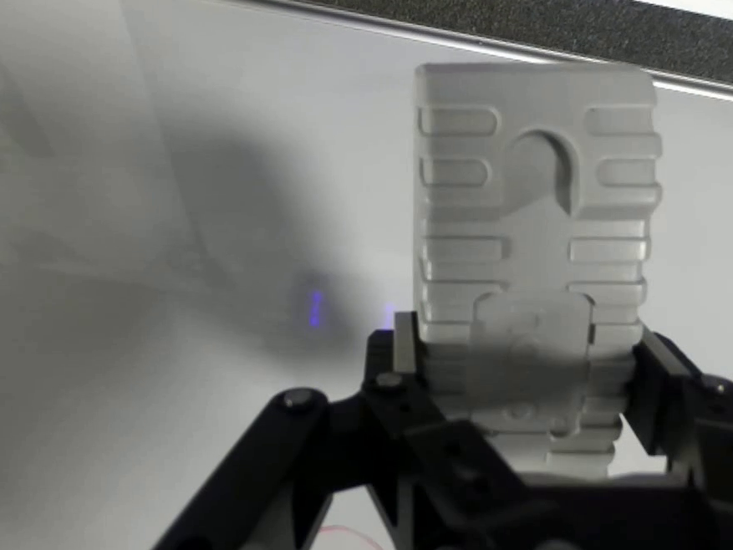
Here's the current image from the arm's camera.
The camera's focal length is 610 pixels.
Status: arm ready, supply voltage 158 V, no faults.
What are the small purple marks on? The smooth, pale surface
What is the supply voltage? 158 V
How far is point [233, 340] from me, looking through this camera? 21.3 in
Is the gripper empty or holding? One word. Holding
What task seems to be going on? The gripper seems to be using a grey ribbed block to wipe marks off a pale board.
Could you estimate how far the grey block at pixel [534, 254] is from the camera? 5.4 in
